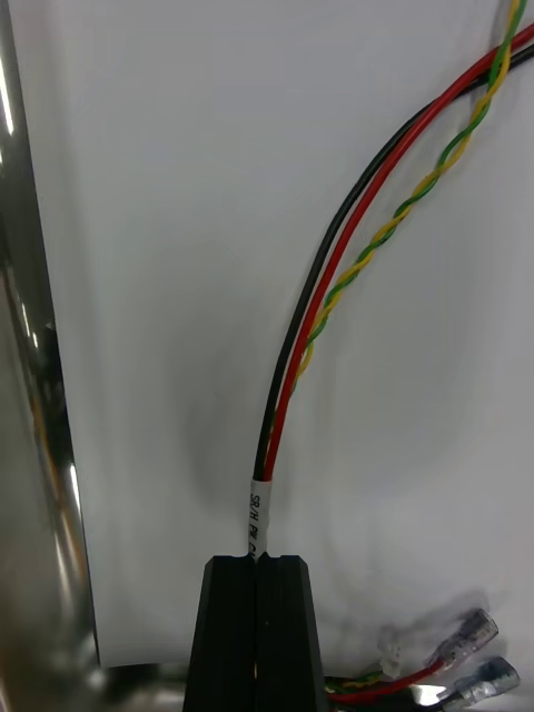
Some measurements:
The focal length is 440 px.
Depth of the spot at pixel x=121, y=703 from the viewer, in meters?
About 0.137 meters.
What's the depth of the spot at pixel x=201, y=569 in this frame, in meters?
About 0.127 meters.
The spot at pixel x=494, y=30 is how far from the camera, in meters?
About 0.078 meters.
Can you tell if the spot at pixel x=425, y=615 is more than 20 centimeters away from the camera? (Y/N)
N.
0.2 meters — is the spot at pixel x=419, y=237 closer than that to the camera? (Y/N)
Y.
